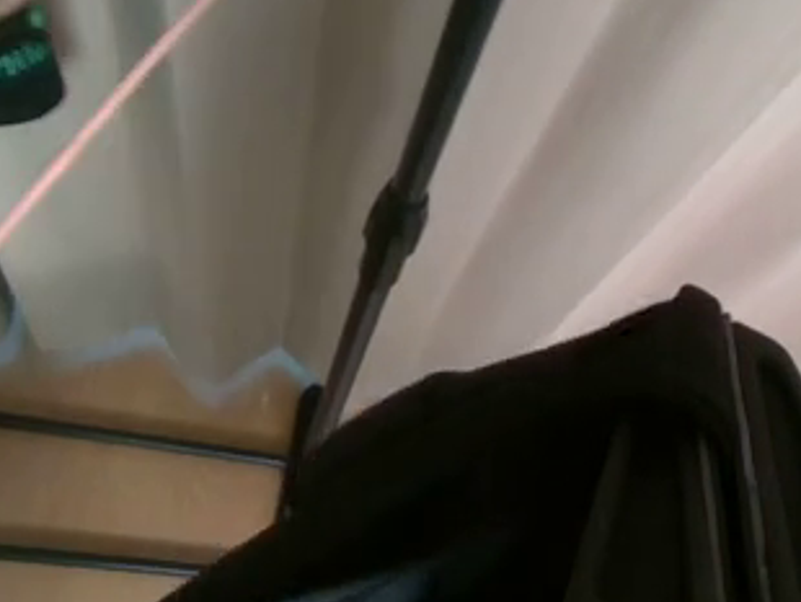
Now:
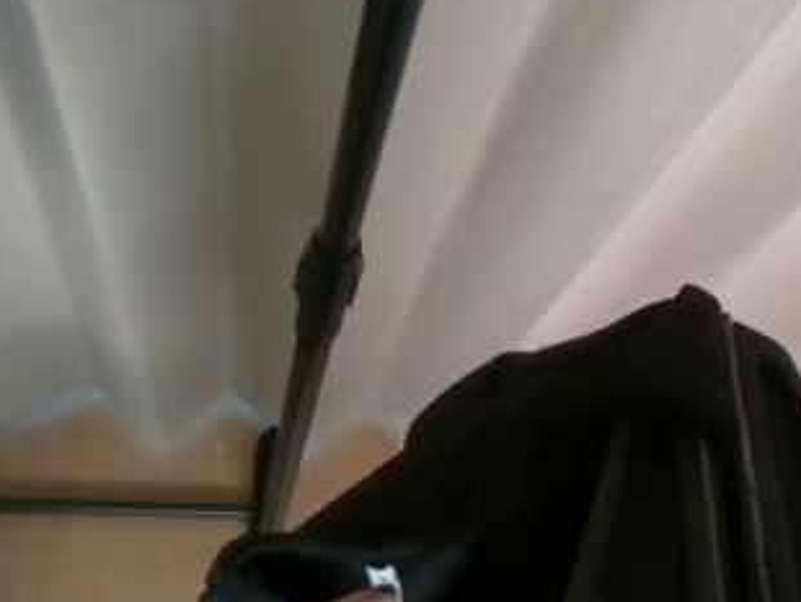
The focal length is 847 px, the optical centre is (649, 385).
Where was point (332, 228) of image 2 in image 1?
[403, 176]
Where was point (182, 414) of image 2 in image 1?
[233, 362]
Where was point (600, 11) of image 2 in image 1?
[666, 12]
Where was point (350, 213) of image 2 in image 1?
[420, 163]
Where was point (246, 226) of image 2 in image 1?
[317, 185]
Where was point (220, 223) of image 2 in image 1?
[293, 180]
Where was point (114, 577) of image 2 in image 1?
[154, 508]
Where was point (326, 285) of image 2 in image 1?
[391, 231]
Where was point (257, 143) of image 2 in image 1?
[337, 107]
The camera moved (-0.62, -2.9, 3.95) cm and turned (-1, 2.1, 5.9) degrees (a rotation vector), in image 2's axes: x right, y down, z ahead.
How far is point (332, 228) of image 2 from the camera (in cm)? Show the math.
Match in image 1: (403, 176)
Lens distortion: small
With the camera's turn undone = (403, 176) rotated by (1, -2.1, -5.9) degrees = (346, 186)
Disparity in y = 186 - 228 = -42 px
Pixels from centre = 186 - 385 = -199 px
Depth = (focal length * move down - pixels from centre * move ahead) / disparity = (847 * (-2.9) - (-199) * 3.95) / (-42) = (-2456.3 - (-786.05)) / (-42) = -1670.25 / (-42) = 39.8 cm
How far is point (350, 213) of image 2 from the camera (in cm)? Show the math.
Match in image 1: (420, 163)
Lens distortion: small
With the camera's turn undone = (420, 163) rotated by (1, -2.1, -5.9) degrees = (362, 171)
Disparity in y = 171 - 213 = -42 px
Pixels from centre = 171 - 385 = -214 px
Depth = (focal length * move down - pixels from centre * move ahead) / disparity = (847 * (-2.9) - (-214) * 3.95) / (-42) = (-2456.3 - (-845.3)) / (-42) = -1611 / (-42) = 38.4 cm
